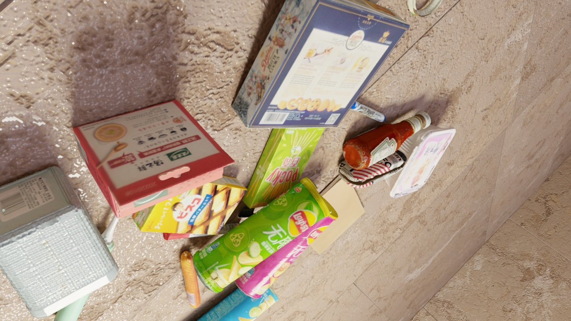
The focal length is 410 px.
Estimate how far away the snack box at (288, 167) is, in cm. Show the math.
Opposite edges: (323, 128), (248, 207)
Actual span across the line of sight ≈ 17.1 cm
Span in pixels = √((323 − 248)² + (207 − 128)²) = 109 px
Depth = focal length × actual span / span in pixels = 410 × 17.1 / 109 = 64.3 cm
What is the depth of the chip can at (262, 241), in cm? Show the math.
Opposite edges: (199, 278), (319, 194)
Actual span across the line of sight ≈ 22.7 cm
Span in pixels = √((319 − 199)² + (278 − 194)²) = 146 px
Depth = focal length × actual span / span in pixels = 410 × 22.7 / 146 = 63.7 cm
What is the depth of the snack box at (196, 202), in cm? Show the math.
Opposite edges: (141, 231), (246, 188)
Actual span across the line of sight ≈ 15.3 cm
Span in pixels = √((246 − 141)² + (231 − 188)²) = 113 px
Depth = focal length × actual span / span in pixels = 410 × 15.3 / 113 = 55.5 cm
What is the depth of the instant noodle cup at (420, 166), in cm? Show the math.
Opposite edges: (437, 127), (393, 198)
Actual span across the line of sight ≈ 18.5 cm
Span in pixels = √((437 − 393)² + (198 − 127)²) = 84 px
Depth = focal length × actual span / span in pixels = 410 × 18.5 / 84 = 90.3 cm
